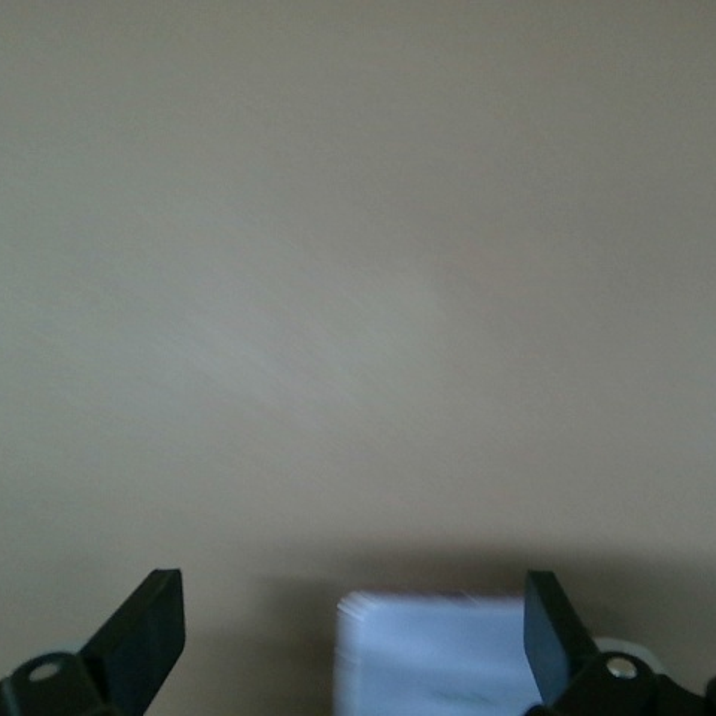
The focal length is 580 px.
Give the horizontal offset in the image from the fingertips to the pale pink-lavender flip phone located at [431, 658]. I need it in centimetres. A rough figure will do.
2 cm to the right
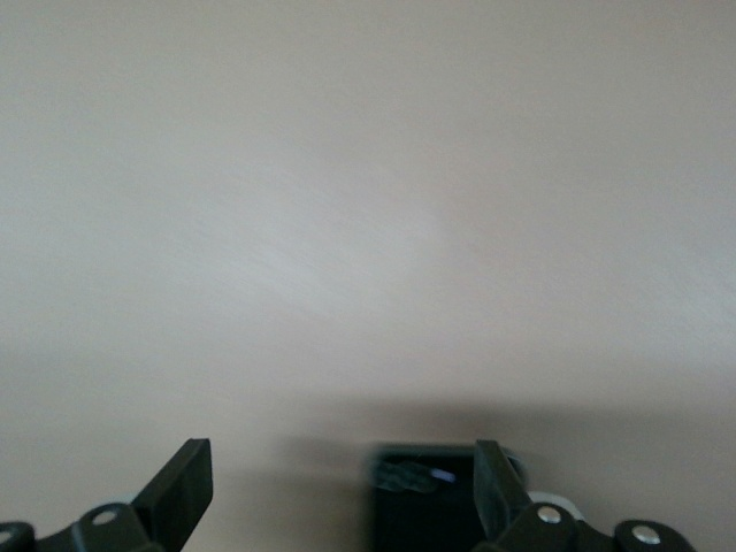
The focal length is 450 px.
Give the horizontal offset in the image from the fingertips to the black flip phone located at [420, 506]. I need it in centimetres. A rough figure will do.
3 cm to the right
